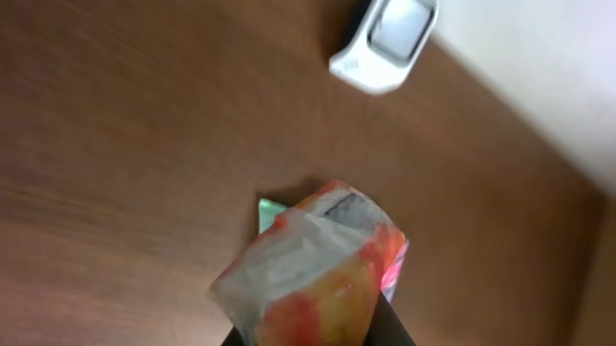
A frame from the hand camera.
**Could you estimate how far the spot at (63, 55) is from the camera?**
0.355m

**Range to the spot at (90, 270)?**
0.382m

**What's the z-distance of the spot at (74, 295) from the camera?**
0.377m

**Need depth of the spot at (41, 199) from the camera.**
0.357m

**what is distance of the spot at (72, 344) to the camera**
0.381m

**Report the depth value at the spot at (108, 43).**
0.372m

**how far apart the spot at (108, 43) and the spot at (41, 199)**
0.159m

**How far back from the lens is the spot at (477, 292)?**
0.686m

